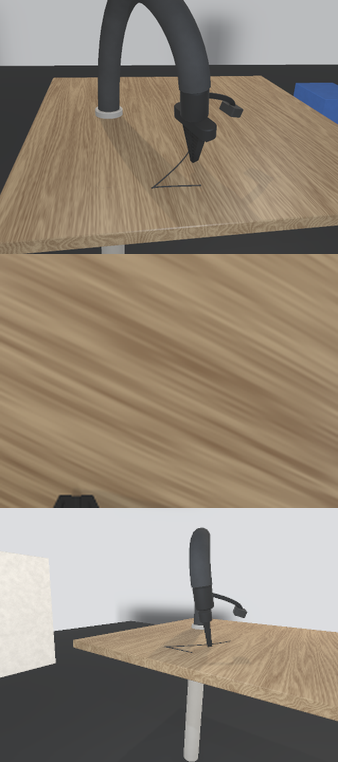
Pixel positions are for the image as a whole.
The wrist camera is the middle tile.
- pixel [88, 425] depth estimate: 12.8 cm
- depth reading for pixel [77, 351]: 12.1 cm
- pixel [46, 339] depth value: 12.0 cm
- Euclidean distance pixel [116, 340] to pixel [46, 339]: 2.0 cm
